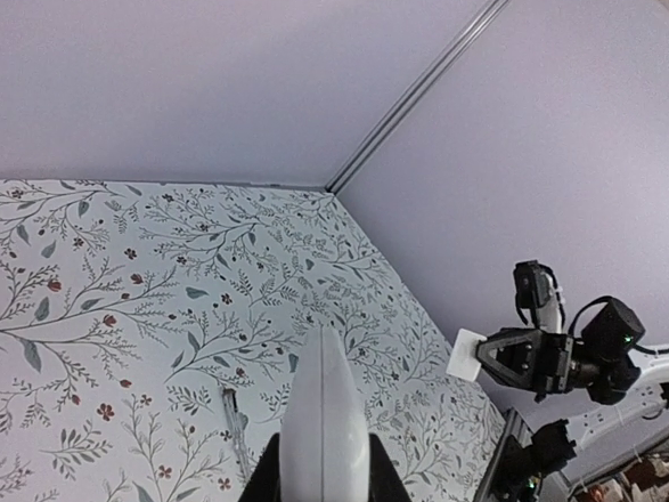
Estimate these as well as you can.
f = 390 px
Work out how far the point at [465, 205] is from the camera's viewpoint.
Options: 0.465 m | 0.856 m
0.856 m
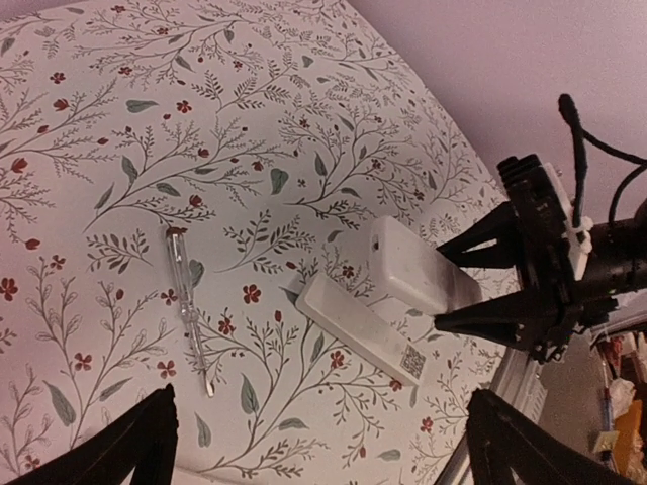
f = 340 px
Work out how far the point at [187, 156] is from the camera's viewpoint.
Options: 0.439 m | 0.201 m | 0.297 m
0.297 m
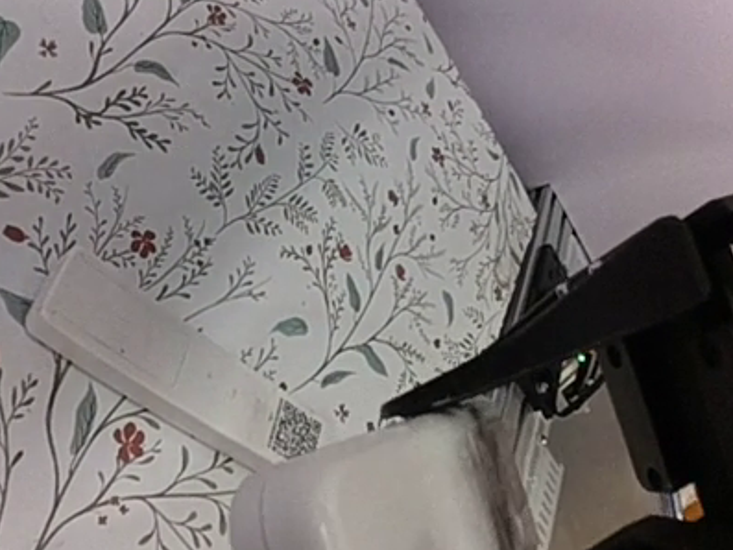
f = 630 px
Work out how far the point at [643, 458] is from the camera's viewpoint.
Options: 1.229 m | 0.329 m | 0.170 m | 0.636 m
0.170 m
